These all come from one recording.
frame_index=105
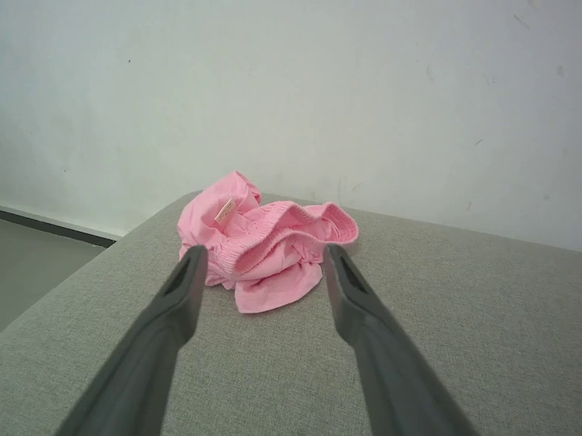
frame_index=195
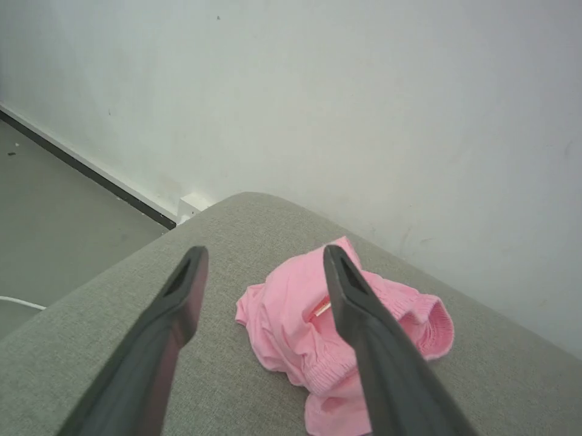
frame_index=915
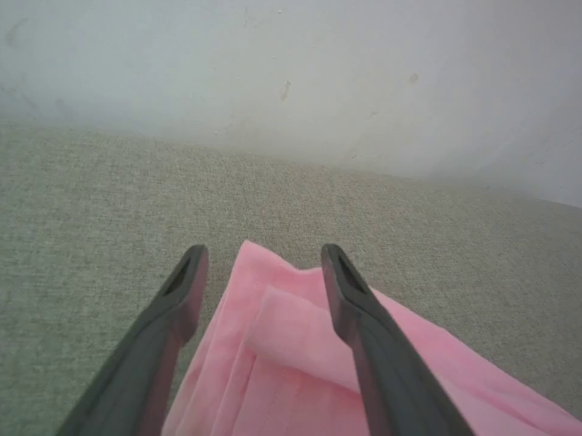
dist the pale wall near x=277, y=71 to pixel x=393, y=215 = 6 inches
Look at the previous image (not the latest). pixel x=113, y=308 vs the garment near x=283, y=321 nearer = The garment near x=283, y=321
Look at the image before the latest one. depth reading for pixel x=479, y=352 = 14 inches
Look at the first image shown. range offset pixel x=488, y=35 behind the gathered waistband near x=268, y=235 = 7 inches
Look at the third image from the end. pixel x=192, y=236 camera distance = 10 inches
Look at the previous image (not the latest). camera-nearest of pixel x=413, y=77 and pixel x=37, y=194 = Pixel x=413, y=77
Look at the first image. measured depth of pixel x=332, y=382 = 9 inches
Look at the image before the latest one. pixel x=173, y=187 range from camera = 33 inches
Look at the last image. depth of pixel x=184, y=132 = 12 inches
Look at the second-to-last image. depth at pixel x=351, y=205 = 24 inches
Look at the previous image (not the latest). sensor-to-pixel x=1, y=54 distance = 38 inches
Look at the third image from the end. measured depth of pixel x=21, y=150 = 35 inches
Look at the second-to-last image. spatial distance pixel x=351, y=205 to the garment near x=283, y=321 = 18 inches
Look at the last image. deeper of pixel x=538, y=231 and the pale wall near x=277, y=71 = Pixel x=538, y=231
